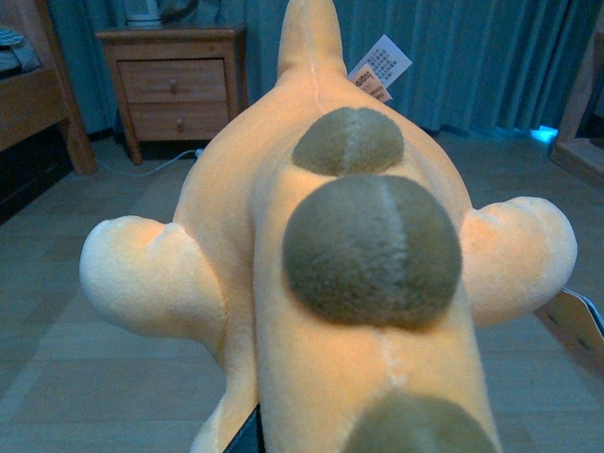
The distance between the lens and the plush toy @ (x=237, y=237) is 11 centimetres.
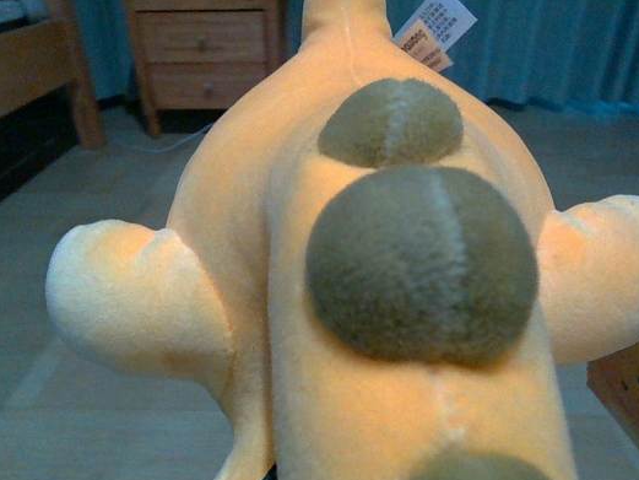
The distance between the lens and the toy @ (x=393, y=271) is 5 centimetres.
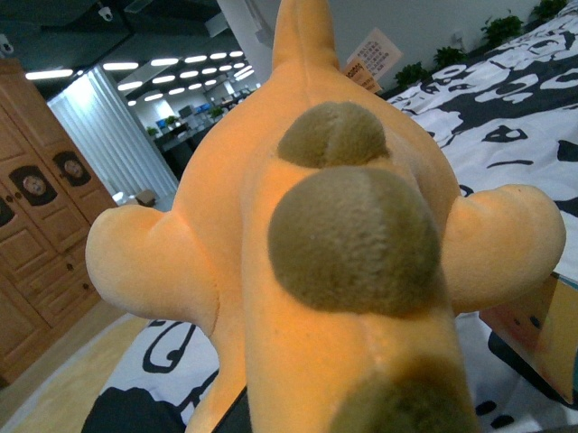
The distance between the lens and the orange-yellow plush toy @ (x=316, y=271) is 5 centimetres.
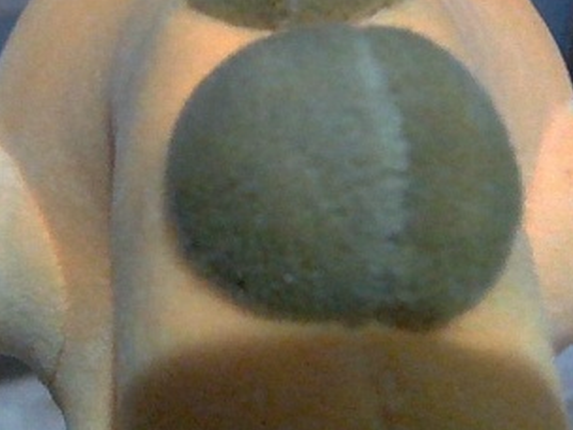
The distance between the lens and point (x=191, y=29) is 7 centimetres.
